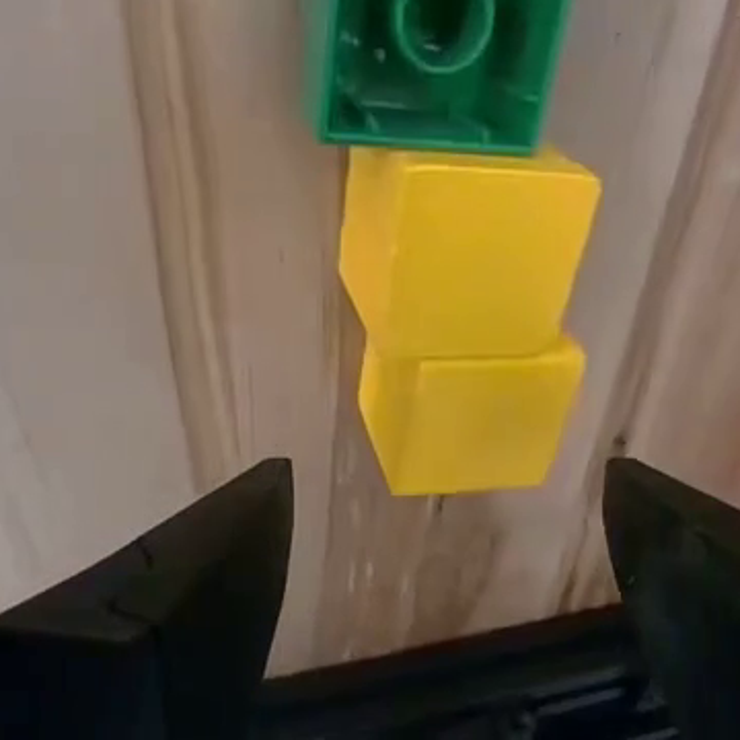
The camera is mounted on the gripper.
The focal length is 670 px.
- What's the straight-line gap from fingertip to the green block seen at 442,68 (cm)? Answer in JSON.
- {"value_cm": 6.3}
